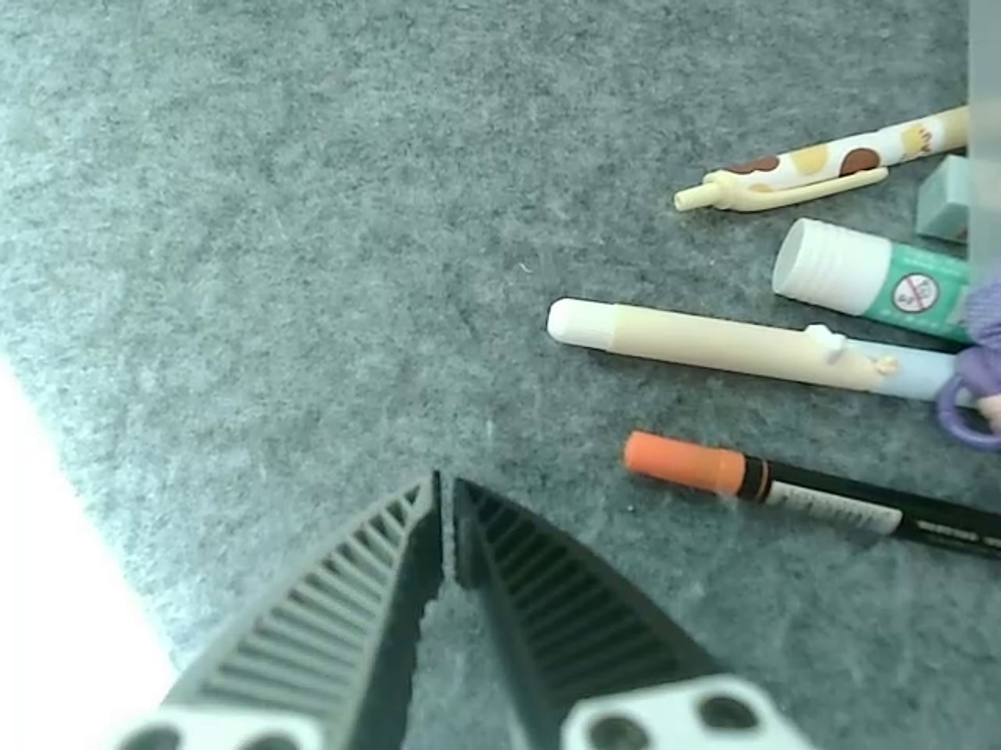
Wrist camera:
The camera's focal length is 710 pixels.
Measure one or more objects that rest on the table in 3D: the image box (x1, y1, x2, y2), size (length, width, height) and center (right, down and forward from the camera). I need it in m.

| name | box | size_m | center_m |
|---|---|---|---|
| green glue stick | [773, 219, 970, 342] | [0.047, 0.016, 0.019] | [0.092, -0.021, 0.177] |

